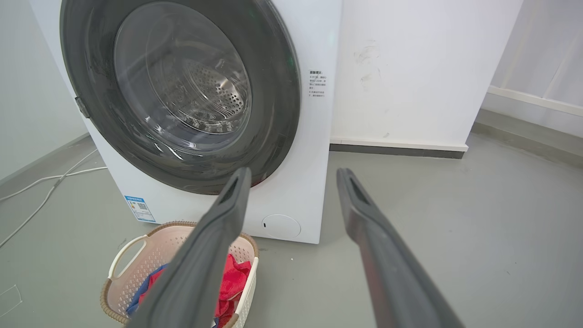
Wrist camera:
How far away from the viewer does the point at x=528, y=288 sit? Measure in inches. 22.1 inches
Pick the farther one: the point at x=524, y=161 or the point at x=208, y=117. the point at x=524, y=161
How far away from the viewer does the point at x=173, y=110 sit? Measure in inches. 21.2 inches
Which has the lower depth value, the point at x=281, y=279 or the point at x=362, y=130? the point at x=281, y=279
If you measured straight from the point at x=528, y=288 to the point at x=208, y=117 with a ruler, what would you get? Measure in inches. 37.4 inches
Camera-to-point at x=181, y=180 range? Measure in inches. 21.5 inches
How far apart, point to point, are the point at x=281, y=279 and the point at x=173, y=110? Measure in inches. 20.5 inches
